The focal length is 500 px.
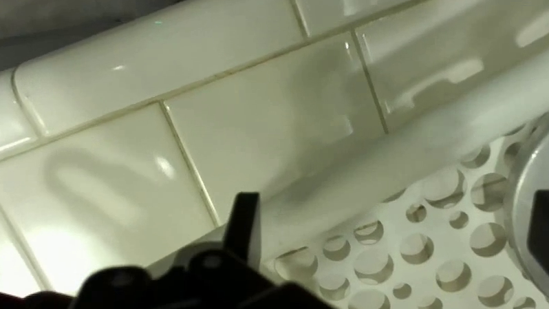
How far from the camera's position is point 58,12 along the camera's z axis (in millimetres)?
1208

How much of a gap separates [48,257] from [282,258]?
14.1 cm

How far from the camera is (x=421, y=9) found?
264 millimetres

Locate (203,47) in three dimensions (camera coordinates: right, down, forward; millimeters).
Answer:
(-38, -58, 274)

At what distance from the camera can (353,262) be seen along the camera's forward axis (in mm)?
295

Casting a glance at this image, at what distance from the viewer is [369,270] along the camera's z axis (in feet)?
0.972

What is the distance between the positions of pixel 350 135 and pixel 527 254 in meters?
0.115

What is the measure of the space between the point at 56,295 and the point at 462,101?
14.5 centimetres

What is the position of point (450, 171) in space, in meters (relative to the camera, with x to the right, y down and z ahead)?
(0.099, 0.009, 0.278)

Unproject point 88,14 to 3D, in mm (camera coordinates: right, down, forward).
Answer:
(-433, -329, 1204)

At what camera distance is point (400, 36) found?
26.8cm

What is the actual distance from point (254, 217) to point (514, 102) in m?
0.093

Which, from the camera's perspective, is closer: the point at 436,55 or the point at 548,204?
the point at 548,204

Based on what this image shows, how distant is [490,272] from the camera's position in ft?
0.965

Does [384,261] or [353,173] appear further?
[384,261]

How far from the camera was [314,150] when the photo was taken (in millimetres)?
288

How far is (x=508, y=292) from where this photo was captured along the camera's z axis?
29.8 centimetres

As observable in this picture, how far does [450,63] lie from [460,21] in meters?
0.023

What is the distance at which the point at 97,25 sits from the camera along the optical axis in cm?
121.0

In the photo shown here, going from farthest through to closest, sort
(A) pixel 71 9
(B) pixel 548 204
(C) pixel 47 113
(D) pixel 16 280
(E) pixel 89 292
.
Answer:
(A) pixel 71 9 → (D) pixel 16 280 → (C) pixel 47 113 → (B) pixel 548 204 → (E) pixel 89 292

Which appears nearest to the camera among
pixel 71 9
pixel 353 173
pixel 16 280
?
pixel 353 173

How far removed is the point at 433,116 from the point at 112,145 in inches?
7.52

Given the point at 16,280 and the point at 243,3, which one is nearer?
the point at 243,3
